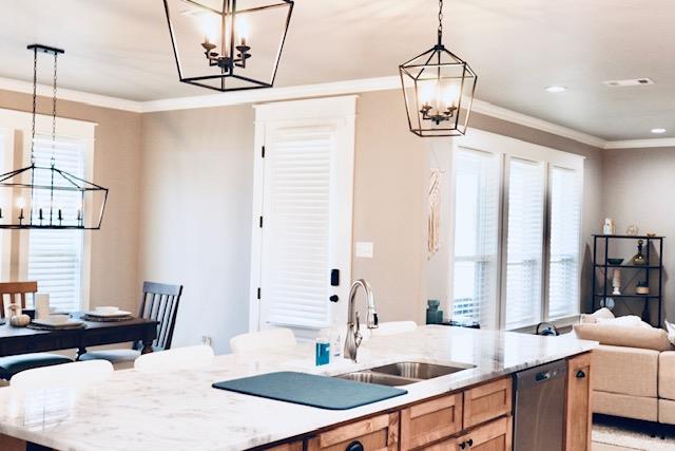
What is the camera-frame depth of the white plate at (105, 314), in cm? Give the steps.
Edges: (84, 314), (131, 313)
Real size parallel to the image plane: about 33.6 cm
Size in the image = sqrt((131 - 84)^2 + (314 - 313)^2) = 47 px
Focal length: about 770 px
Depth = focal length * real size / size in the image = 770 * 33.6 / 47 = 550.5 cm
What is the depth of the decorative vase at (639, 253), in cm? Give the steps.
Edges: (639, 239), (641, 265)
Real size parallel to the image plane: about 31.5 cm
Size in the image = sqrt((641 - 639)^2 + (265 - 239)^2) = 26 px
Depth = focal length * real size / size in the image = 770 * 31.5 / 26 = 932.9 cm
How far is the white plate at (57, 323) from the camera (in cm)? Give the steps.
Edges: (31, 321), (84, 325)
Real size parallel to the image plane: about 34.8 cm
Size in the image = sqrt((84 - 31)^2 + (325 - 321)^2) = 53 px
Depth = focal length * real size / size in the image = 770 * 34.8 / 53 = 505.6 cm
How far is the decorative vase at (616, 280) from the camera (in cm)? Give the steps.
Edges: (616, 268), (616, 295)
Real size parallel to the image plane: about 32.6 cm
Size in the image = 295 - 268 = 27 px
Depth = focal length * real size / size in the image = 770 * 32.6 / 27 = 929.7 cm
